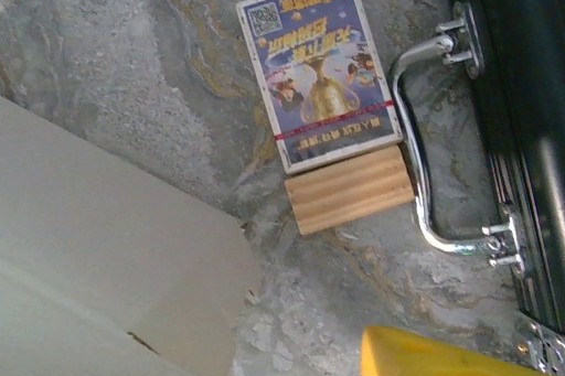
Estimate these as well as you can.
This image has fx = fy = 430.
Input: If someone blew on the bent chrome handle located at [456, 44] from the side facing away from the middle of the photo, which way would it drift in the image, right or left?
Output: left
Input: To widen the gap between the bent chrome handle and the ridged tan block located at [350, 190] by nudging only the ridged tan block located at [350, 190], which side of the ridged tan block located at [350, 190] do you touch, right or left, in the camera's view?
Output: right
